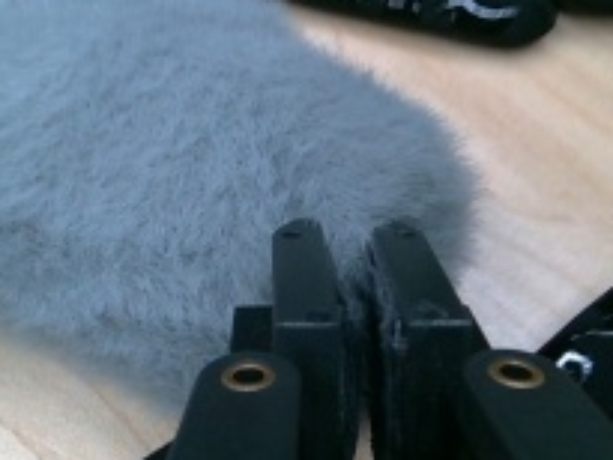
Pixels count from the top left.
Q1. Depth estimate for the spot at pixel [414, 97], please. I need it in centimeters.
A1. Roughly 16.2 cm from the viewpoint.

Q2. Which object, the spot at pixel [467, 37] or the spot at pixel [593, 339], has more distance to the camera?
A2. The farther one is the spot at pixel [467, 37].

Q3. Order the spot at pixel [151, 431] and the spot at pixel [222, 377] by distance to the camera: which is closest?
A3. The spot at pixel [222, 377] is in front.

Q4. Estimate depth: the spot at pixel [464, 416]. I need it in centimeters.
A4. Looks like 7.0 cm.

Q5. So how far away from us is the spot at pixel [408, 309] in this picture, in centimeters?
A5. Its depth is about 7.9 cm.

